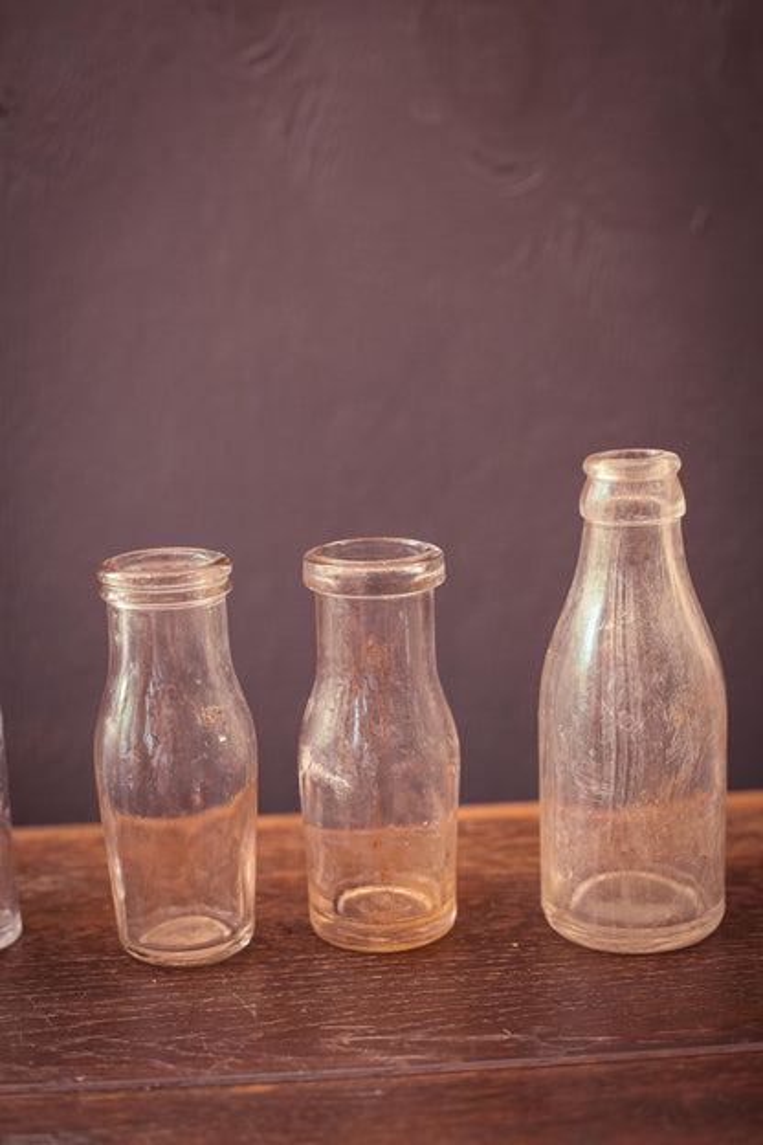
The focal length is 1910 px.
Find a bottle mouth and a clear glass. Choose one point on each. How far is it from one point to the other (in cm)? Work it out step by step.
Bottle mouth: at (375, 567), depth ≈ 67.8 cm
Clear glass: at (631, 725), depth ≈ 68.0 cm
Offset across the image ≈ 10.7 cm
Depth offset = 68.0 - 67.8 = 0.2 cm
Distance = √(offset across the image² + depth offset²) = √(10.7² + 0.2²) = 10.7 cm
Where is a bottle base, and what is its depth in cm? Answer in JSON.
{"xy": [633, 914], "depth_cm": 68.6}
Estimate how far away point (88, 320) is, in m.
0.85
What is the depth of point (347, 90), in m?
0.83
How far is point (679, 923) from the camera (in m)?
0.69
